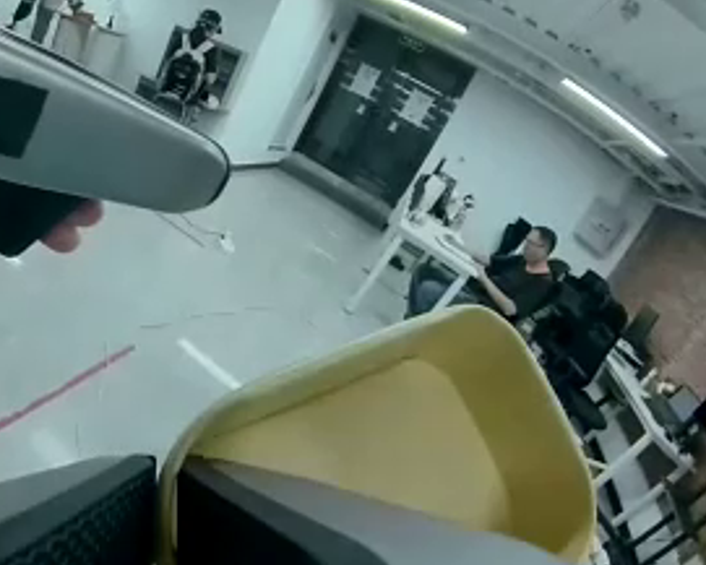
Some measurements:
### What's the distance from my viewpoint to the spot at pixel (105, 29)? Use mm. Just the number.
3097

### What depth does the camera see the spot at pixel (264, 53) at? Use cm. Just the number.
354.5

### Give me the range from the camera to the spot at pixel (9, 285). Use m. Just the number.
1.187

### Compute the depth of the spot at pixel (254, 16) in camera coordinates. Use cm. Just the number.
329.8

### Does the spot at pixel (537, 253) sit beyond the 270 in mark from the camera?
No

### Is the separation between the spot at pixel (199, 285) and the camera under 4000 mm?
Yes

